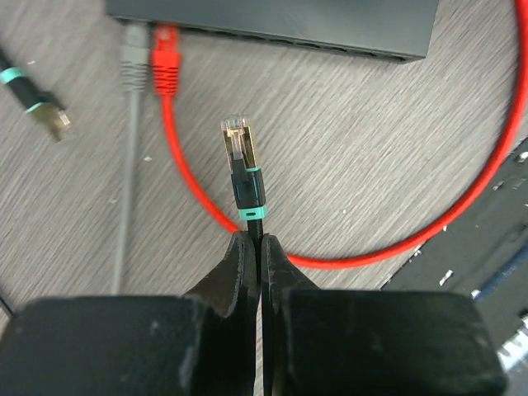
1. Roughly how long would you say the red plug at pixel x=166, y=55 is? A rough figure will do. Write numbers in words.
Thirty-four millimetres
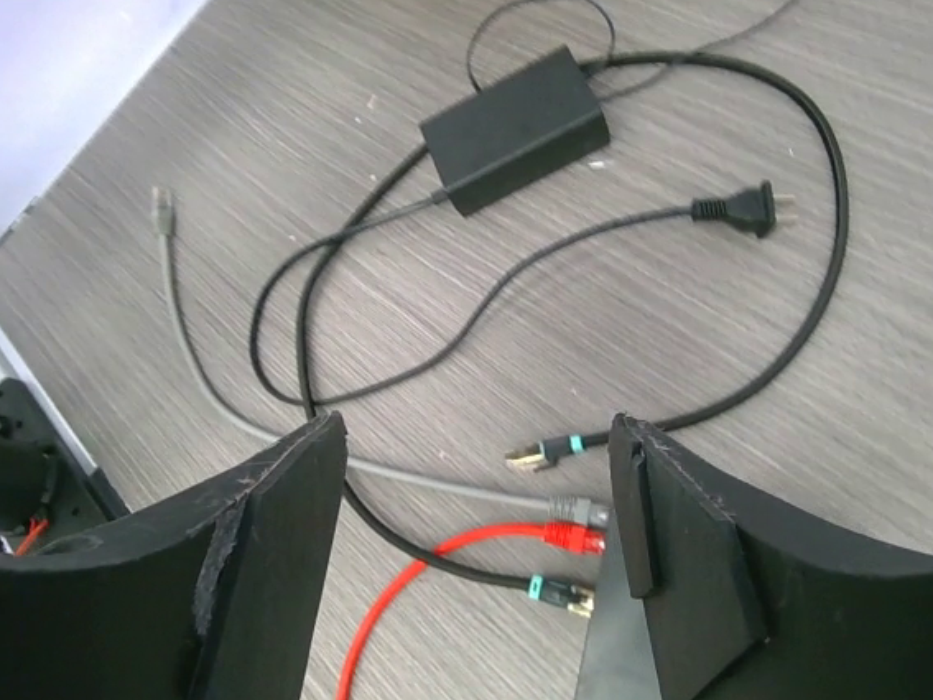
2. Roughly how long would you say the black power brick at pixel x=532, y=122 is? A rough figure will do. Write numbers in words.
One hundred two millimetres
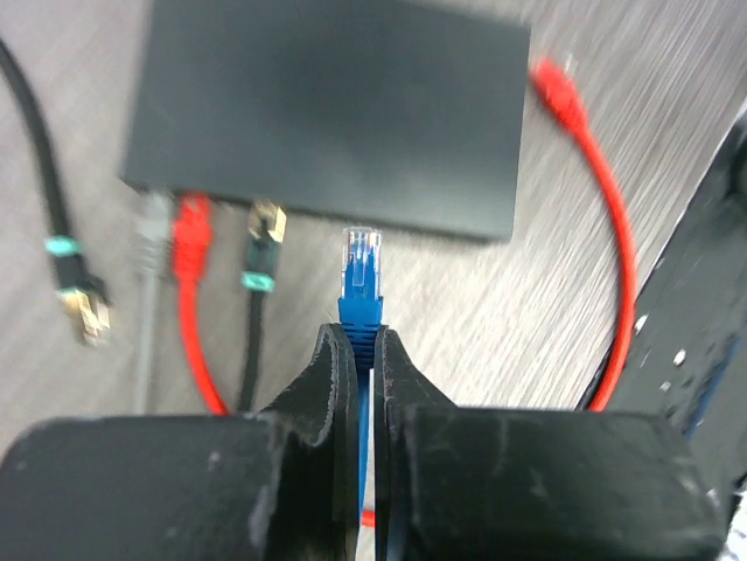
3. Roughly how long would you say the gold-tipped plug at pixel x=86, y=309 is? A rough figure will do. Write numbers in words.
Twenty-four millimetres
